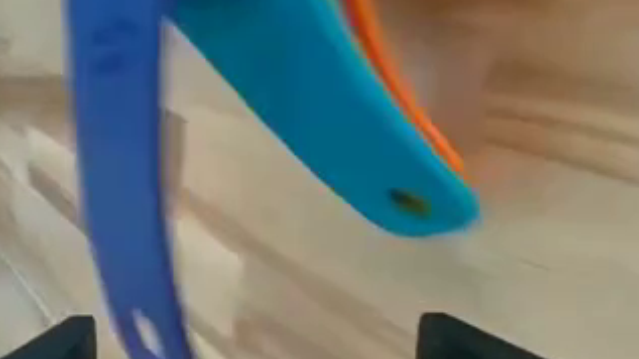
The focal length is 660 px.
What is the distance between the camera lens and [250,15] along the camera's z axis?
0.123 m

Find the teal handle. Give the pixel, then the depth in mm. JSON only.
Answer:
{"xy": [353, 128], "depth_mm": 131}

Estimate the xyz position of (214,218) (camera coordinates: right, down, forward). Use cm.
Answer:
(-4.1, 1.5, 25.3)

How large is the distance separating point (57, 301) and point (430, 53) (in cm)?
34.3

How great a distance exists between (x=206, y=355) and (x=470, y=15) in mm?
172

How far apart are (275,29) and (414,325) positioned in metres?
0.092

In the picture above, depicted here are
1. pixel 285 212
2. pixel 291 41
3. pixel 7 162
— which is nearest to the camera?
pixel 291 41

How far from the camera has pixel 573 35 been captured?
0.143 metres

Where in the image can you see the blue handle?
(125, 148)

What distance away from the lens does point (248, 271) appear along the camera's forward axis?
0.775ft

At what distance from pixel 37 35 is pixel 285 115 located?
0.344 metres

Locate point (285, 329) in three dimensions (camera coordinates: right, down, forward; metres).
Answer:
(-0.012, 0.051, 0.222)

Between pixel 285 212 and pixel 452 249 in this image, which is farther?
pixel 285 212

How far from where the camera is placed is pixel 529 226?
0.152 m

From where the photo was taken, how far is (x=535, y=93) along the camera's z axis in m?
0.150

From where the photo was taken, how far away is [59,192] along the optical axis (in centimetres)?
40.1

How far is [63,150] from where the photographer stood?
387mm

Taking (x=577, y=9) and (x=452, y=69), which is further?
(x=452, y=69)

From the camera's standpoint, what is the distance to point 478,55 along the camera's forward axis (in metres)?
0.160
